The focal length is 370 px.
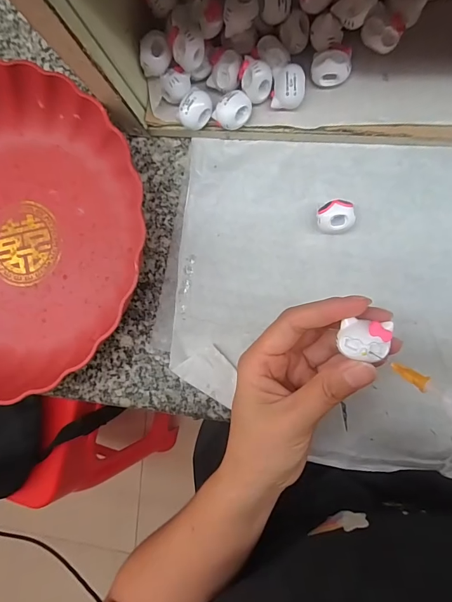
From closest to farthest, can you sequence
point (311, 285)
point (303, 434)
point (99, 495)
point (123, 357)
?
point (303, 434)
point (311, 285)
point (123, 357)
point (99, 495)

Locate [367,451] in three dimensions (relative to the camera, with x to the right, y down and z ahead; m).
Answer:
(0.102, 0.108, 0.260)

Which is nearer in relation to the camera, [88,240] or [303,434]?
[303,434]

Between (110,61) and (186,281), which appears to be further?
(186,281)

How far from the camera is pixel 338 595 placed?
0.639 ft

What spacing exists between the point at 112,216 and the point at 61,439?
17.51 inches

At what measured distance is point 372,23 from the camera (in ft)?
0.787

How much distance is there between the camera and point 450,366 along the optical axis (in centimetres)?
24.9

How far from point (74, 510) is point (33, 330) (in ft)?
3.420

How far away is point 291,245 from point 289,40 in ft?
0.443

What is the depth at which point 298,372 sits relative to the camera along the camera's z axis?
22.0 cm

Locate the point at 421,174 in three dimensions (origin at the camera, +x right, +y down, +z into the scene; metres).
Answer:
(0.136, -0.087, 0.256)

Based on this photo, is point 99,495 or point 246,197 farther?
point 99,495

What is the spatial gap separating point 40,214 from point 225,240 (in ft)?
0.524

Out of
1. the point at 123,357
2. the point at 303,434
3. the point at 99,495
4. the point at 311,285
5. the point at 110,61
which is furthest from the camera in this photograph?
the point at 99,495

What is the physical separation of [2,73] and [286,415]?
31.0cm

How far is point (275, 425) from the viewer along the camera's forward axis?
19.3 centimetres

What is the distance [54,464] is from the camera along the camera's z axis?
59.1cm

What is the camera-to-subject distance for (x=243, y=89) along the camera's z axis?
254 mm

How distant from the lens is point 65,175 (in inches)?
12.22

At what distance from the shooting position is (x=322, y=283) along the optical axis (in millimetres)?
269

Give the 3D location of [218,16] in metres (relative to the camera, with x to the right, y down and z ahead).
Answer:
(-0.004, -0.179, 0.238)

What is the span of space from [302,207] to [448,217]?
9.9 cm
